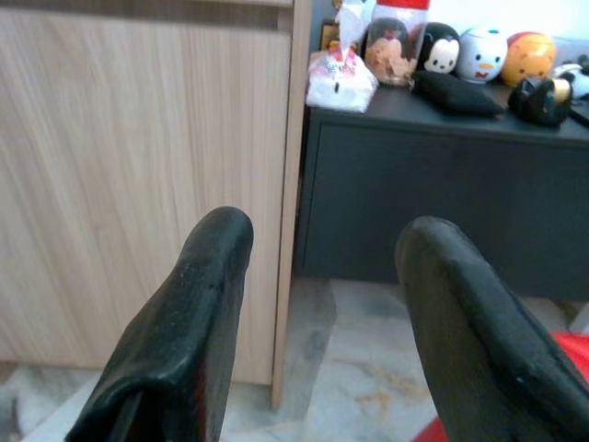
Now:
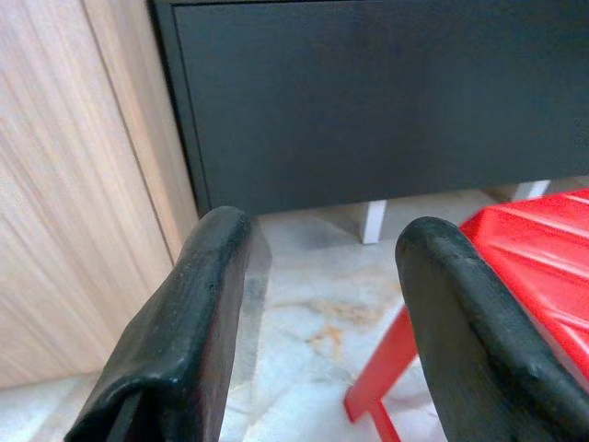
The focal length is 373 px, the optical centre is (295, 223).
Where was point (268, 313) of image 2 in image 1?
[326, 365]
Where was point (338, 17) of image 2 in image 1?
[441, 148]
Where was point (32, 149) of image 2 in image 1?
hidden
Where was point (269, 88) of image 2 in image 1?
[374, 188]
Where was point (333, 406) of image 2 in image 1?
out of view
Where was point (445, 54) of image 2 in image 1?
[526, 186]
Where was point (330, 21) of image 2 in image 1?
[434, 150]
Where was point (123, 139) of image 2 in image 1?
[276, 221]
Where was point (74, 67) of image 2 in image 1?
[264, 176]
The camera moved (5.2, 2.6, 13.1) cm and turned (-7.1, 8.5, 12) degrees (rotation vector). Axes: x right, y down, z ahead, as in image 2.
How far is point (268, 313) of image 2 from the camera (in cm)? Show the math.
In image 1: (326, 365)
Lens distortion: small
With the camera's turn undone = (326, 365) rotated by (7.1, -8.5, -12) degrees = (294, 310)
Disparity in x = 294 - 268 = 26 px
Pixels from centre = 294 - 295 = -1 px
Depth = (focal length * move right - pixels from centre * move ahead) / disparity = (373 * 5.2 - (-1) * 13.1) / 26 = (1939.6 - (-13.1)) / 26 = 1952.7 / 26 = 75.1 cm
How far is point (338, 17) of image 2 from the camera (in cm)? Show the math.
In image 1: (441, 148)
Lens distortion: small
With the camera's turn undone = (441, 148) rotated by (7.1, -8.5, -12) degrees = (362, 80)
Disparity in y = 80 - 17 = 63 px
Pixels from centre = 80 - 223 = -143 px
Depth = (focal length * move down - pixels from centre * move ahead) / disparity = (373 * 2.6 - (-143) * 13.1) / 63 = (969.8 - (-1873.3)) / 63 = 2843.1 / 63 = 45.1 cm
